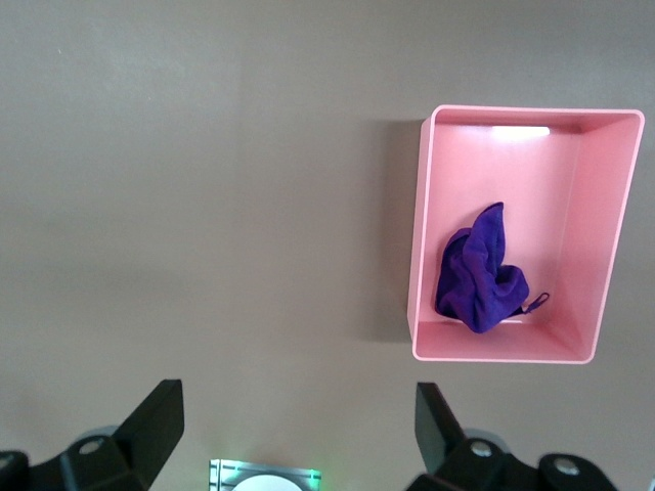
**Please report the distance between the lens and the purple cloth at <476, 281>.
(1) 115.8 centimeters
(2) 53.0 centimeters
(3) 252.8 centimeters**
(2) 53.0 centimeters

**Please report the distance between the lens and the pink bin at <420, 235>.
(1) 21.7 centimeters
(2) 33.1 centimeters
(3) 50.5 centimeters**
(3) 50.5 centimeters

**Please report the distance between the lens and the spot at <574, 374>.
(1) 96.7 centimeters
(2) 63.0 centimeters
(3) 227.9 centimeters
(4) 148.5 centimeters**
(2) 63.0 centimeters

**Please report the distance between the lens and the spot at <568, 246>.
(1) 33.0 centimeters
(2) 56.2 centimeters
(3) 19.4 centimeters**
(2) 56.2 centimeters

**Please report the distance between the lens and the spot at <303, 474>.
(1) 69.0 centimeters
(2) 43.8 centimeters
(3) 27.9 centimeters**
(1) 69.0 centimeters

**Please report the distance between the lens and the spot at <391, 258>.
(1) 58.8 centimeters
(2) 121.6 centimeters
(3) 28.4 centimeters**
(1) 58.8 centimeters

